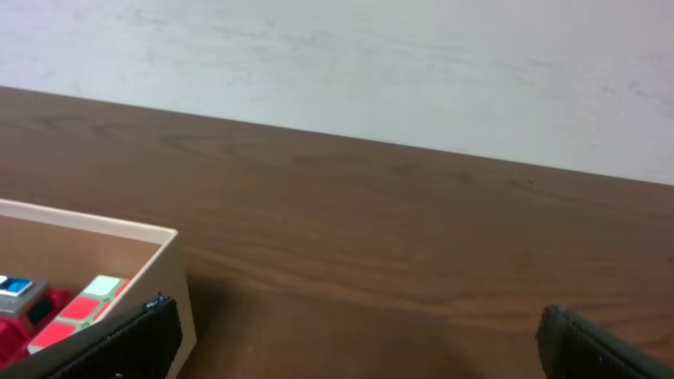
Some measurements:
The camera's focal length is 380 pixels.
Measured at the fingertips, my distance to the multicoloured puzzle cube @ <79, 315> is 19.7 cm.
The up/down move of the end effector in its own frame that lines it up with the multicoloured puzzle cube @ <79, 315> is 8.1 cm down.
